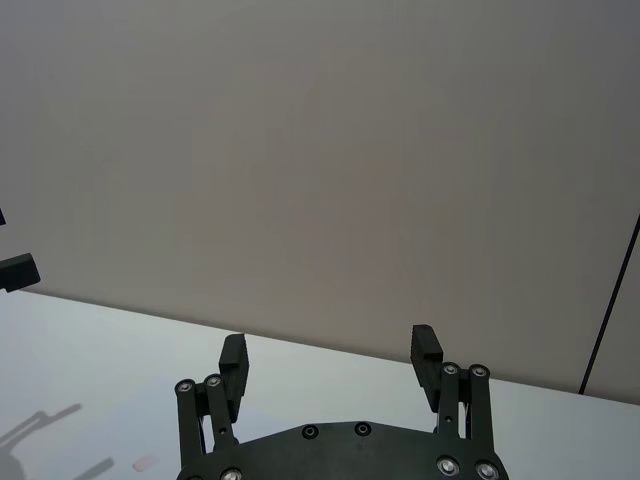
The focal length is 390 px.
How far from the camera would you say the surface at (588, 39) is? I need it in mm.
About 320mm.
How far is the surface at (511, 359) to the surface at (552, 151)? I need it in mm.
They're about 246mm apart.
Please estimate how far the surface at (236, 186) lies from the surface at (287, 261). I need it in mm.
The distance is about 110mm.
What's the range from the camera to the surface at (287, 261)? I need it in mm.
Looks like 488mm.
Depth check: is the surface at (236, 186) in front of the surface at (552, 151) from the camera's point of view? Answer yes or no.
no
